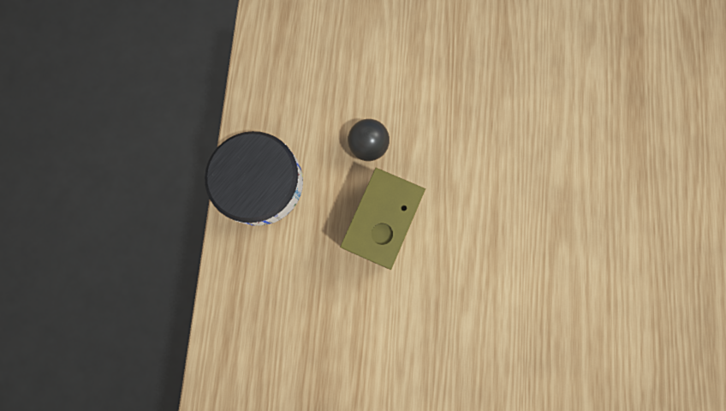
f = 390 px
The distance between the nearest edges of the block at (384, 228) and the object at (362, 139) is 0.015m.
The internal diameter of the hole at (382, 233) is 0.018m.
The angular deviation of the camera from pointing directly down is 8°.
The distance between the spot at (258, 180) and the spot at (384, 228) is 0.121m.
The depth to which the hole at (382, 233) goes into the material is 0.005m.
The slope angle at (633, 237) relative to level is 0°.
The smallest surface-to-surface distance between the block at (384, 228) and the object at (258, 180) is 0.059m.
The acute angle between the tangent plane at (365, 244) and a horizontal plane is 0°.
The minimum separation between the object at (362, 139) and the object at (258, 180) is 0.050m.
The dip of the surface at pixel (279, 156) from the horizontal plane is 0°.
